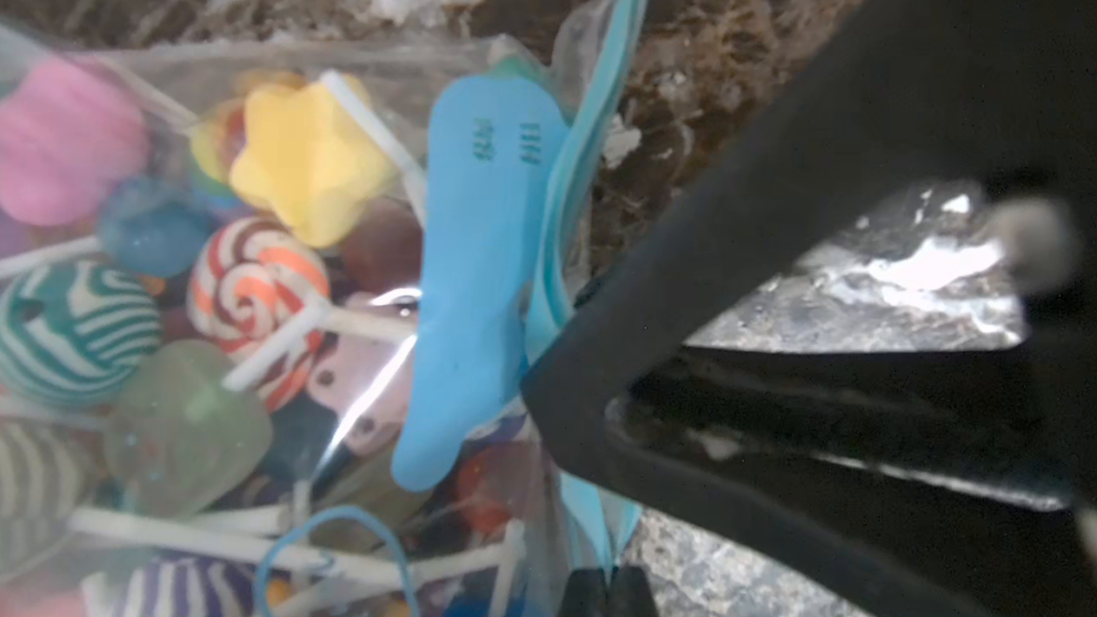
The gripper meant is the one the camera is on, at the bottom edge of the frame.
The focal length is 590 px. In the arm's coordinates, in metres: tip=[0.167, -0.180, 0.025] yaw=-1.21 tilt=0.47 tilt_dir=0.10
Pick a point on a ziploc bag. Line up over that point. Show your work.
Ziploc bag: at (150, 295)
Spot straight below the gripper: (591, 550)
Error right in the picture ~ -0.065 m
Error up in the picture ~ 0.048 m
Picture right, in the arm's axes = (cos(yaw), sin(yaw)) = (cos(-1.21), sin(-1.21)) = (0.353, -0.936)
Picture up, in the arm's axes = (-sin(yaw), cos(yaw)) = (0.936, 0.353)
Move = error right * picture right + error up * picture up = -0.065 * (0.353, -0.936) + 0.048 * (0.936, 0.353) = (0.022, 0.078) m
New position = tip + move = (0.167, -0.180) + (0.022, 0.078) = (0.189, -0.102) m
Distance to move = sqrt(0.022**2 + 0.078**2) = 0.081 m
Already lined up (within 0.02 m)? 0.081 >= 0.02, so no
